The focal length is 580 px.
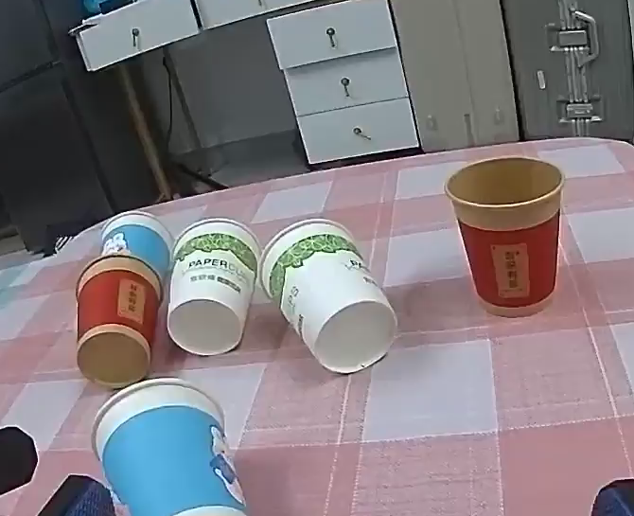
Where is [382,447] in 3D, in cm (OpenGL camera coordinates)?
(3.4, -9.9, -29.3)

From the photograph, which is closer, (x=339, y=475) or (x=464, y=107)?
(x=339, y=475)

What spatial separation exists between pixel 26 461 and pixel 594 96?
65.29 inches

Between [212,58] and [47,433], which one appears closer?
[47,433]

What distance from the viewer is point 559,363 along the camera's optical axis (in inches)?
12.20

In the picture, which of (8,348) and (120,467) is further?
(8,348)

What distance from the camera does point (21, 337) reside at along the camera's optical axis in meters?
0.53

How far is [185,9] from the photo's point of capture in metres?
1.59

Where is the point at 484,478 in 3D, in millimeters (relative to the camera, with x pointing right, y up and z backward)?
(80, -105, -256)

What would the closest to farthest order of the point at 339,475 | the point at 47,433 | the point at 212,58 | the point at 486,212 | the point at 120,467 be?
the point at 120,467
the point at 339,475
the point at 486,212
the point at 47,433
the point at 212,58

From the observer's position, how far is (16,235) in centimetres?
231.8

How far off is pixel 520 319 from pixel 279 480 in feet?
0.59

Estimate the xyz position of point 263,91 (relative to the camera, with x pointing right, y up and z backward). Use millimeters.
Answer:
(-211, 652, -2201)

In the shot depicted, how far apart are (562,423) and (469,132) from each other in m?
1.50

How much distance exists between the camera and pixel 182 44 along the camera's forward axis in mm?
2115

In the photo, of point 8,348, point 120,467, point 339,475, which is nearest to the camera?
point 120,467

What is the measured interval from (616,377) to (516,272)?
88mm

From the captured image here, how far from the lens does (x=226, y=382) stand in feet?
1.24

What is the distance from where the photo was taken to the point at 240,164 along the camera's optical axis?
231.3 centimetres

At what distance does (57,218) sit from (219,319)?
193.5cm

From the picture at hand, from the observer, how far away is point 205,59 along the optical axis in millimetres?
2160

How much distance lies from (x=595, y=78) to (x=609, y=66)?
5.5 centimetres

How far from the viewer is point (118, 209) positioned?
2.03 metres
